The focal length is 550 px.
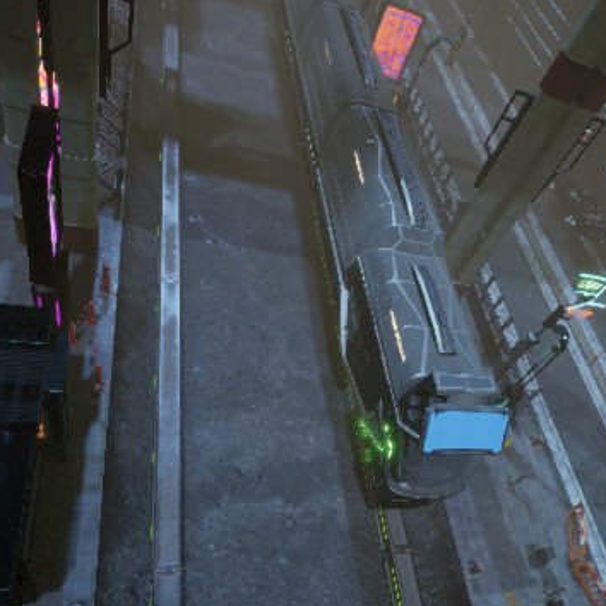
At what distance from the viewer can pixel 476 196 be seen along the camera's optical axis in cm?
1939

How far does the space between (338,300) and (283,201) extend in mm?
8142

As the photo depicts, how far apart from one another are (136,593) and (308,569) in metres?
4.65

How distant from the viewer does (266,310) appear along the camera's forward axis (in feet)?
70.7

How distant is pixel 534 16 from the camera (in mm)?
38940

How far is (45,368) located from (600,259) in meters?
28.7

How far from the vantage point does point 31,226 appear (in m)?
13.5

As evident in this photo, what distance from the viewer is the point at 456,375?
45.3 ft

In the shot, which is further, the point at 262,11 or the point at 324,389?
the point at 262,11

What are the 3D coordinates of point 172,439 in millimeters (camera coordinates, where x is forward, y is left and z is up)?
(16168, 3709, -4047)

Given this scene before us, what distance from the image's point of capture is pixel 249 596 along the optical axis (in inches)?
564

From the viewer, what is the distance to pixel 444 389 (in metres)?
13.4

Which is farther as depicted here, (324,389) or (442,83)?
(442,83)

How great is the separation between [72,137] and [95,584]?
11.5m

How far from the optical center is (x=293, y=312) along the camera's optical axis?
862 inches

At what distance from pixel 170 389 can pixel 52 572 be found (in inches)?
235

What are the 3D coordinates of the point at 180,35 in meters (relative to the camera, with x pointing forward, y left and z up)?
(33.23, 6.23, 14.09)

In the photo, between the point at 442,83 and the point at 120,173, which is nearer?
the point at 120,173

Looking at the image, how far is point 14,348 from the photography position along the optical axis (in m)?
12.5

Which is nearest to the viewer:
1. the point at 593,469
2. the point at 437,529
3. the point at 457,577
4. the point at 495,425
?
the point at 495,425

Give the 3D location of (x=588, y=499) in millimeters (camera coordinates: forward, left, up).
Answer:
(18266, -10566, -7250)

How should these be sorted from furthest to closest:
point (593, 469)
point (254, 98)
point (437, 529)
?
point (254, 98)
point (593, 469)
point (437, 529)

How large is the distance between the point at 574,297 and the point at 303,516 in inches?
732
